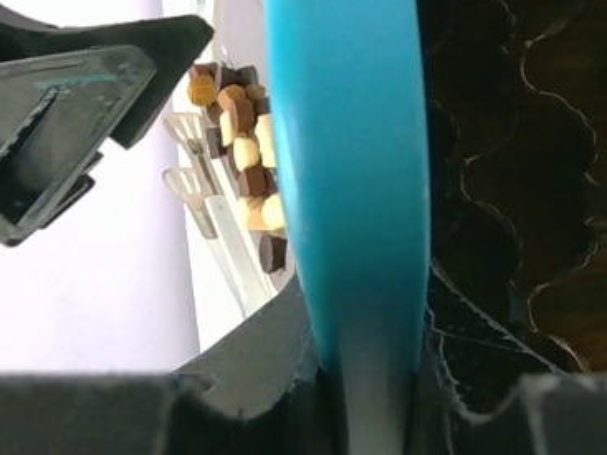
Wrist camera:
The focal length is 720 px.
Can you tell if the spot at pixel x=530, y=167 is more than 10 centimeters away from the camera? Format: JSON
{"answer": true}
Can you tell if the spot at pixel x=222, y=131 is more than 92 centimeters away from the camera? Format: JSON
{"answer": false}
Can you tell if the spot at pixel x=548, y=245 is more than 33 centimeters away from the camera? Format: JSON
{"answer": false}
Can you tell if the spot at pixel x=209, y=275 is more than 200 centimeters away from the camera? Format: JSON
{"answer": false}
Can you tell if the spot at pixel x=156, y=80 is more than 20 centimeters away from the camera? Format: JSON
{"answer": true}
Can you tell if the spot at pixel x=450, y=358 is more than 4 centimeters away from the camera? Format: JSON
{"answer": true}
